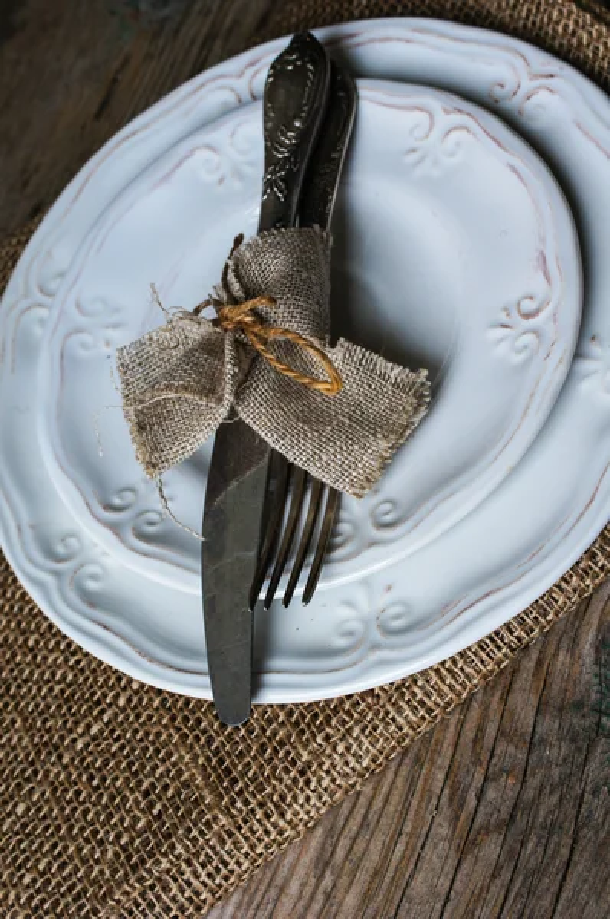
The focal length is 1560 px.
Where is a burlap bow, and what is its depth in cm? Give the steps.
Position in the image: (259, 382)
Opposite edges: (121, 348), (428, 400)
Apparent size = sqrt((428 - 121)^2 + (400 - 348)^2) = 311 px
Real size: about 10.6 cm
Depth = focal length * real size / apparent size = 1560 * 10.6 / 311 = 53.2 cm
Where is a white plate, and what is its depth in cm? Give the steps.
Position in the image: (396, 293)
Opposite edges: (42, 417), (570, 228)
Apparent size = sqrt((570 - 42)^2 + (417 - 228)^2) = 561 px
Real size: about 20.2 cm
Depth = focal length * real size / apparent size = 1560 * 20.2 / 561 = 56.2 cm
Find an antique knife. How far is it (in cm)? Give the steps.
Position in the image: (238, 437)
Opposite edges: (219, 712), (305, 32)
Apparent size = sqrt((305 - 219)^2 + (712 - 32)^2) = 685 px
Real size: about 23.2 cm
Depth = focal length * real size / apparent size = 1560 * 23.2 / 685 = 52.8 cm
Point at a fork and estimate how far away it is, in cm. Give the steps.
Position in the image: (282, 472)
Opposite edges: (287, 605), (337, 68)
Apparent size = sqrt((337 - 287)^2 + (605 - 68)^2) = 539 px
Real size: about 19.9 cm
Depth = focal length * real size / apparent size = 1560 * 19.9 / 539 = 57.6 cm
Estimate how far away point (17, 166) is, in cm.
73.0
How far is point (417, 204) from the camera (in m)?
0.572
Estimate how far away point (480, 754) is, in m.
0.523
